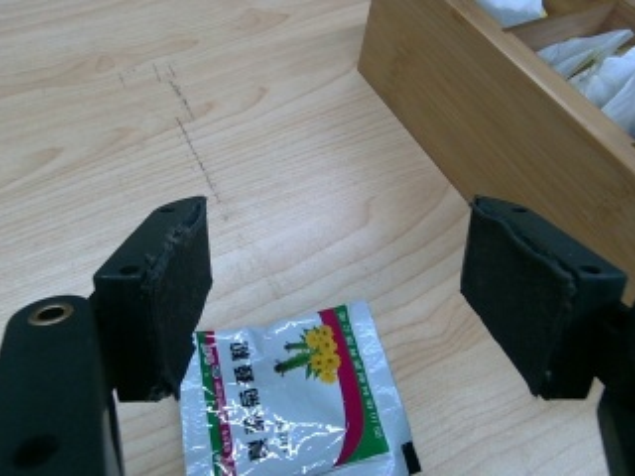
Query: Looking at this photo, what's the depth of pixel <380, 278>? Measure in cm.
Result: 19.7 cm
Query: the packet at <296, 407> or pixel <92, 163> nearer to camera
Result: The packet at <296, 407>
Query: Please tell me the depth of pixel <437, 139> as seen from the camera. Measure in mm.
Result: 226 mm
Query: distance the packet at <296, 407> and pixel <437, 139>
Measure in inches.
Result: 5.9 in
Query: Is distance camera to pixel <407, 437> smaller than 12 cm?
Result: No
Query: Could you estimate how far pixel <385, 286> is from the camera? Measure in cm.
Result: 19.5 cm
